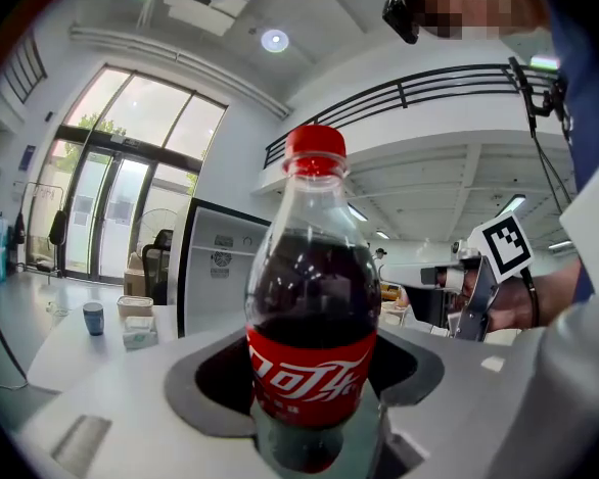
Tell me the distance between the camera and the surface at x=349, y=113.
The distance between the lens and the surface at x=349, y=113 is 192 centimetres.
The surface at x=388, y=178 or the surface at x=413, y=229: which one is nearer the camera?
Out of the surface at x=388, y=178 and the surface at x=413, y=229, closest to the camera is the surface at x=388, y=178.
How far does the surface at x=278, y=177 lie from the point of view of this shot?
The image puts the surface at x=278, y=177 at a depth of 263 centimetres.
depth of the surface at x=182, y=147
The estimated depth of the surface at x=182, y=147 from the camera is 250 centimetres.
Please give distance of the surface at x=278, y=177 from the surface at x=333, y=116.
A string stretched from the surface at x=278, y=177 to the surface at x=333, y=116 would measure 140 centimetres.
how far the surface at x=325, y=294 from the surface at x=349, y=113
The surface at x=349, y=113 lies at a distance from the surface at x=325, y=294 of about 278 centimetres.
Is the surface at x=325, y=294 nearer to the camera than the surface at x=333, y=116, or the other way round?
Between the surface at x=333, y=116 and the surface at x=325, y=294, the one closer to the camera is the surface at x=325, y=294.
